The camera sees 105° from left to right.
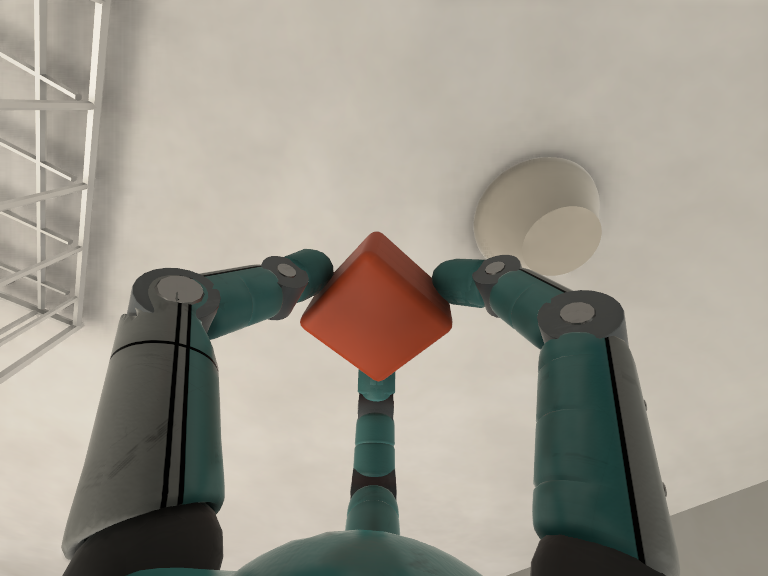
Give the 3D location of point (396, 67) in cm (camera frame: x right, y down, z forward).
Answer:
(0.9, -16.4, 22.0)

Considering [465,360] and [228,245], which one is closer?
[228,245]

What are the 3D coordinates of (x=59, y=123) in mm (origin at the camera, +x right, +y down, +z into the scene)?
(-274, -139, 250)

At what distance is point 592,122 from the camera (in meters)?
0.233

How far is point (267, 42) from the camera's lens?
0.216 m

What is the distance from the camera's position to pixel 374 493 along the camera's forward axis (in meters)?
0.110

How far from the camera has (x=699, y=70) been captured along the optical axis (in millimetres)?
213

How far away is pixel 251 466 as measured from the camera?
0.526 m

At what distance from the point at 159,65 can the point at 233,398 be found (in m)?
0.391

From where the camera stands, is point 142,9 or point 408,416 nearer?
point 142,9

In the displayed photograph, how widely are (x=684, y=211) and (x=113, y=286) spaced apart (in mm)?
583

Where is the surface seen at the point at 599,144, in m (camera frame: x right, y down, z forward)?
(0.175, -0.117, 0.240)

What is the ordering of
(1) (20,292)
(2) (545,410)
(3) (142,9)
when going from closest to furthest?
1. (2) (545,410)
2. (3) (142,9)
3. (1) (20,292)

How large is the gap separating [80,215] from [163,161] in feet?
0.312

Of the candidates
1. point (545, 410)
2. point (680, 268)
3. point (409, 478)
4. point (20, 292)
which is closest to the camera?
point (545, 410)

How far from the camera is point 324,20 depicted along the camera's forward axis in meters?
0.208

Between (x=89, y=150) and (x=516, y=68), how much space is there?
342mm

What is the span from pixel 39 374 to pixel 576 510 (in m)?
0.647

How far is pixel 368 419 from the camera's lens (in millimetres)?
131

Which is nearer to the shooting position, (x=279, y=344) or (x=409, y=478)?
(x=279, y=344)

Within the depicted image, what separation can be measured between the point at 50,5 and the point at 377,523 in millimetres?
381

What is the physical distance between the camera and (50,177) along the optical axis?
274 mm

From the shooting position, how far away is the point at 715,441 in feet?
1.418
